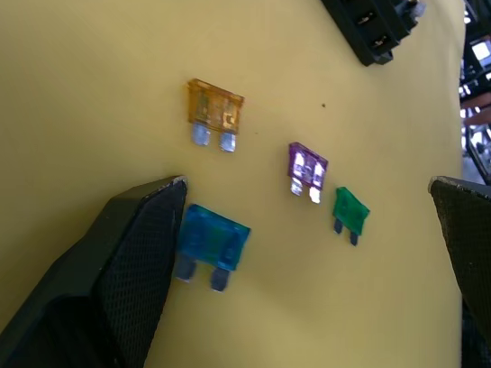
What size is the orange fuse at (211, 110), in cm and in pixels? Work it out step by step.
Physical size ≈ 1.8 cm
Edge pixels: (206, 144), (216, 86)
Size in the image = sqrt((216 - 206)^2 + (144 - 86)^2) = 59 px
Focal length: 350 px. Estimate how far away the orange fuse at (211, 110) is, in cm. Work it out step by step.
Distance = focal length * physical size / size in the image = 350 * 1.8 / 59 = 10.7 cm
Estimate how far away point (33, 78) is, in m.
0.077
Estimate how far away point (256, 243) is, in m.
0.109
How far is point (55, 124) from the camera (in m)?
0.078
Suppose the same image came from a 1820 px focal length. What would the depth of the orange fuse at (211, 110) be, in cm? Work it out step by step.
Distance = focal length * physical size / size in the image = 1820 * 1.8 / 59 = 55.5 cm
